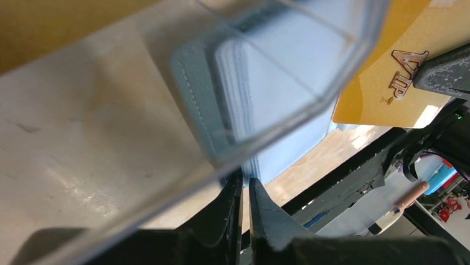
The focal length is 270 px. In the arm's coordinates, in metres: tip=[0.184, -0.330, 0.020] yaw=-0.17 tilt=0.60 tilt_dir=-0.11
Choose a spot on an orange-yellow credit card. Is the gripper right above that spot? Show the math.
Orange-yellow credit card: pixel (431, 26)
Spot straight below the gripper: (237, 175)
Offset right in the picture: about 0.079 m
Offset up in the picture: about 0.077 m
Picture right, in the arm's axes = (cos(yaw), sin(yaw)) = (cos(-0.17), sin(-0.17)) = (0.986, -0.169)
Picture up, in the arm's axes = (-sin(yaw), cos(yaw)) = (0.169, 0.986)
Move = offset right * picture right + offset up * picture up = 0.079 * (0.986, -0.169) + 0.077 * (0.169, 0.986) = (0.091, 0.063) m
Goal = tip + move = (0.184, -0.330) + (0.091, 0.063) = (0.275, -0.267) m
Length of the move = sqrt(0.091^2 + 0.063^2) = 0.111 m
Lined up (within 0.02 m)? 0.111 >= 0.02, so no
